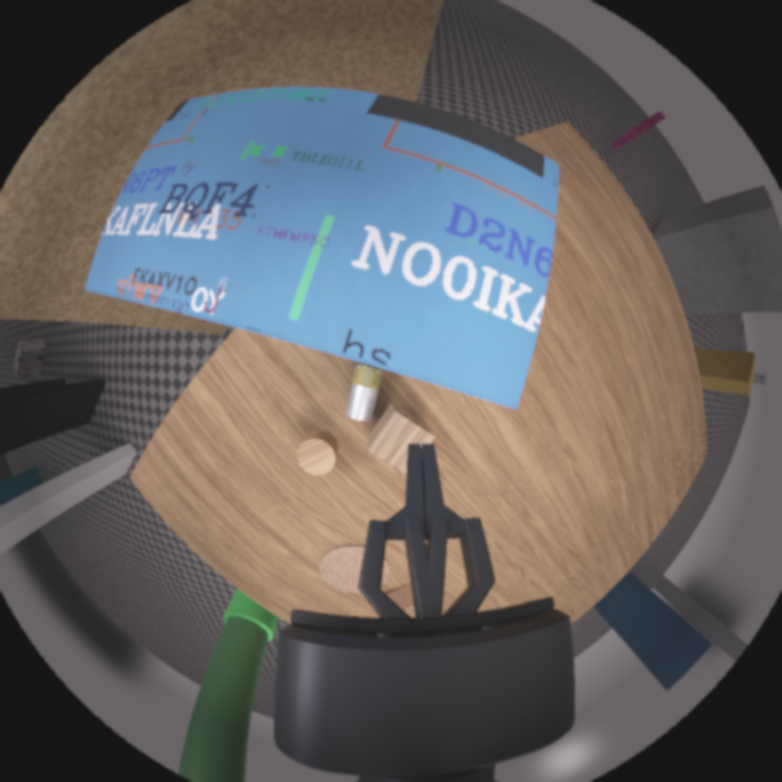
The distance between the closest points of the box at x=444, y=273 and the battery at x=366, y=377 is 0.7 centimetres.
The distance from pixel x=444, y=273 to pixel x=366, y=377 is 20.2 centimetres.
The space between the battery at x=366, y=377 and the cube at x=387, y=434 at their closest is 0.9 centimetres.
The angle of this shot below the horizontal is 81 deg.
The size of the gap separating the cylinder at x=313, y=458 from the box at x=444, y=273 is 8.4 centimetres.
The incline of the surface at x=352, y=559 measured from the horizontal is 0 deg.
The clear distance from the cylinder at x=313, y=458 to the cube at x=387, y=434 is 3.2 centimetres.
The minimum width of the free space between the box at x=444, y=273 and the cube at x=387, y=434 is 3.8 centimetres.
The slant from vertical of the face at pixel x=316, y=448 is 90 deg.
